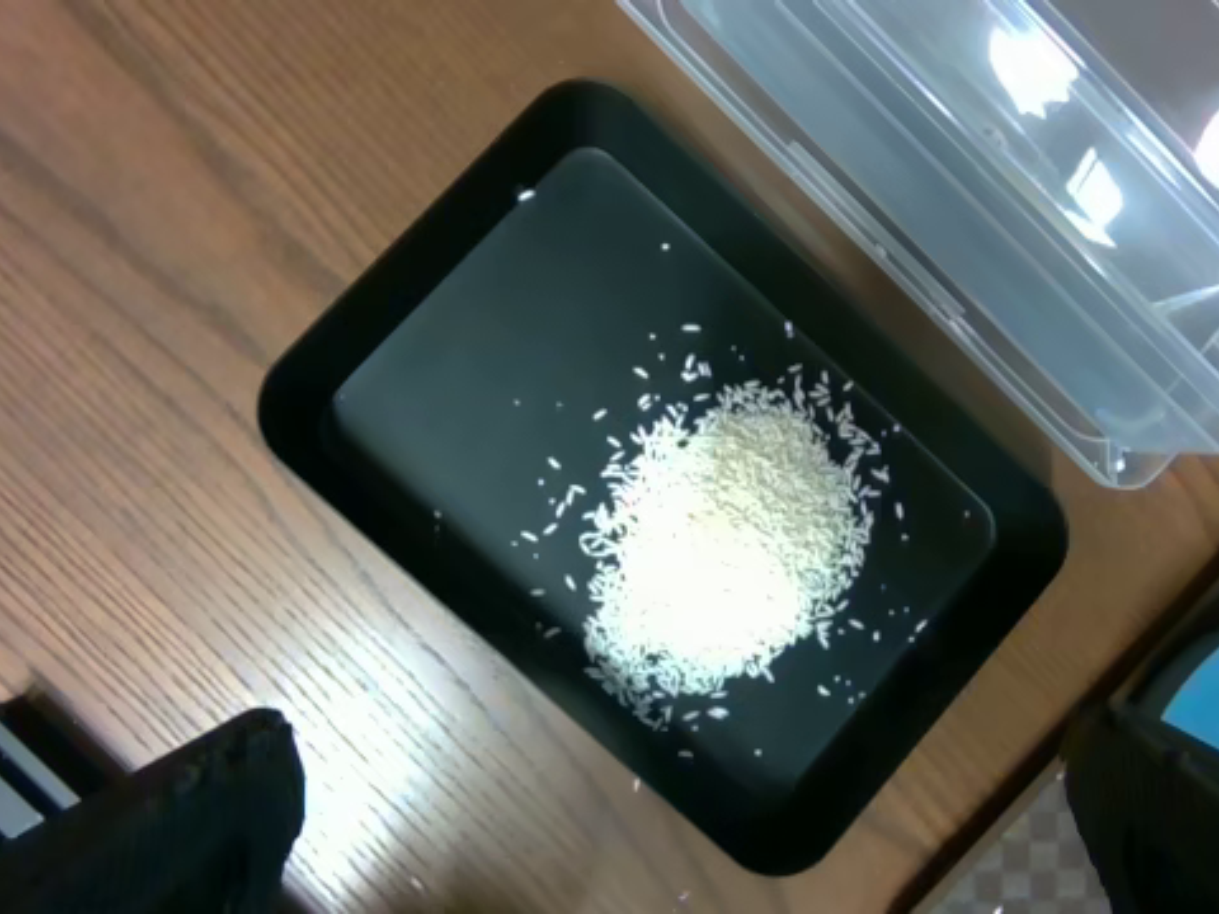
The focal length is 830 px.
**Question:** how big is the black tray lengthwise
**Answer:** That's around 11.3 inches.

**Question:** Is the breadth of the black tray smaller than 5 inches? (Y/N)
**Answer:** N

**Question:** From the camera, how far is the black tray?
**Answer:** Approximately 13.7 inches.

